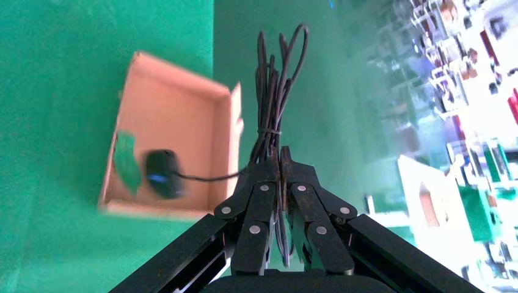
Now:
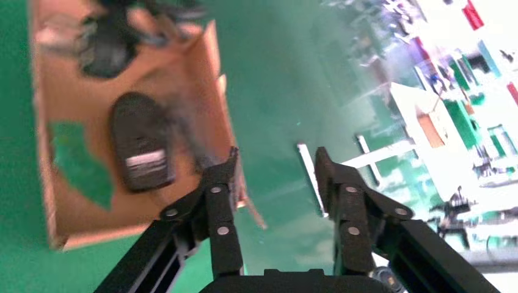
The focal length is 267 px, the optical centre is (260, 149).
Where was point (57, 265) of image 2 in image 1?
[95, 221]
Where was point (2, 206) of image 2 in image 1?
[79, 175]
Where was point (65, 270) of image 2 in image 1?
[99, 226]
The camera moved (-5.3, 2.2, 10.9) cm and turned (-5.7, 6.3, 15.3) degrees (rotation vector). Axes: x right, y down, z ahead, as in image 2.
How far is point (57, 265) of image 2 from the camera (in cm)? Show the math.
In image 1: (95, 221)
Lens distortion: small
With the camera's turn undone = (95, 221) rotated by (5.7, -6.3, -15.3) degrees = (81, 244)
Parallax in x = 81 - 57 = 24 px
Pixels from centre = 81 - 260 = -179 px
Depth = (focal length * move right - pixels from centre * move ahead) / parallax = (267 * (-5.3) - (-179) * 10.9) / 24 = (-1415.1 - (-1951.1)) / 24 = 536 / 24 = 22.3 cm
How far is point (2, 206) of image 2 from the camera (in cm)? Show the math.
In image 1: (79, 175)
Lens distortion: small
With the camera's turn undone = (79, 175) rotated by (5.7, -6.3, -15.3) degrees = (47, 204)
Parallax in x = 47 - 2 = 45 px
Pixels from centre = 47 - 260 = -213 px
Depth = (focal length * move right - pixels from centre * move ahead) / parallax = (267 * (-5.3) - (-213) * 10.9) / 45 = (-1415.1 - (-2321.7)) / 45 = 906.6 / 45 = 20.1 cm
